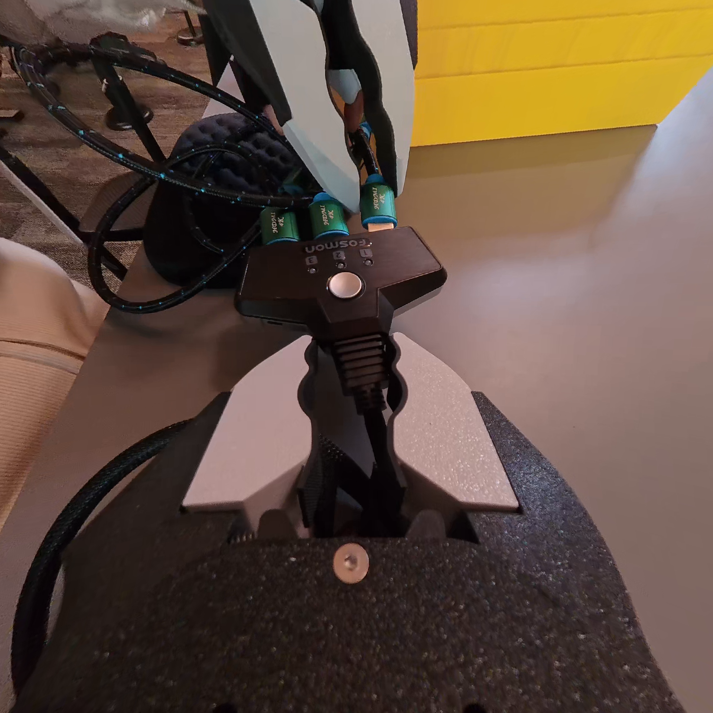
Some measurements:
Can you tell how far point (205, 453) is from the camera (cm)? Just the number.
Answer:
7.3
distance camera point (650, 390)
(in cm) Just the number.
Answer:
16.3
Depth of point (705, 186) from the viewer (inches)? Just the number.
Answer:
9.3
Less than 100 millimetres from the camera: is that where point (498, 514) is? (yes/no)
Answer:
Yes
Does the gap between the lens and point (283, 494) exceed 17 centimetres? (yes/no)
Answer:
No
